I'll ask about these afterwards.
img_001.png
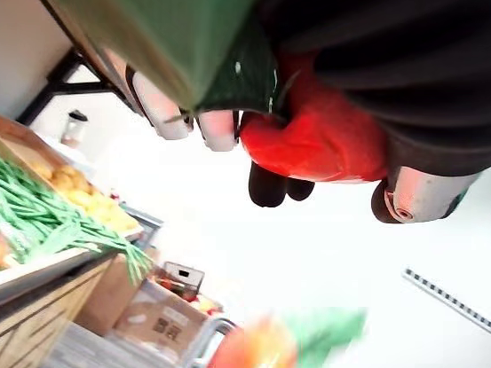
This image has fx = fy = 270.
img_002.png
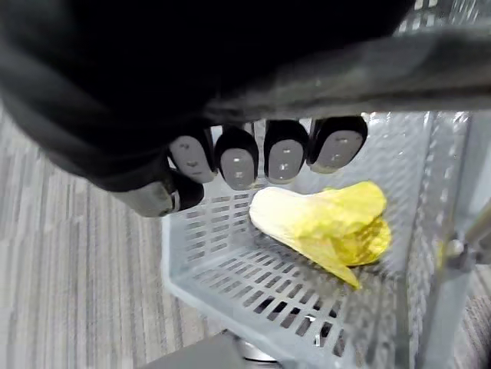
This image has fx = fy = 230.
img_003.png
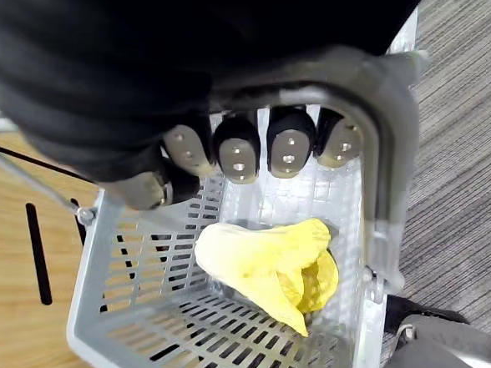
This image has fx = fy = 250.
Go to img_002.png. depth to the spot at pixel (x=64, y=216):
0.935 m.
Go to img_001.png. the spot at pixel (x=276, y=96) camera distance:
0.085 m.
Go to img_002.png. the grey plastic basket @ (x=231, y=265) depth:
0.302 m.
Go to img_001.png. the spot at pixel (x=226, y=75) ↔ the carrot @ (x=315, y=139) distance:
0.036 m.
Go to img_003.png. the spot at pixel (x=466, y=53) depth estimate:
0.606 m.
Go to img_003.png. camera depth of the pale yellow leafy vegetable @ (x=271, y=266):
0.290 m.
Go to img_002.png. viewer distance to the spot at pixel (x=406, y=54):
0.046 m.
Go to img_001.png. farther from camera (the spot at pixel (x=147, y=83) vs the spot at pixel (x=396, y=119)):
The spot at pixel (x=147, y=83).
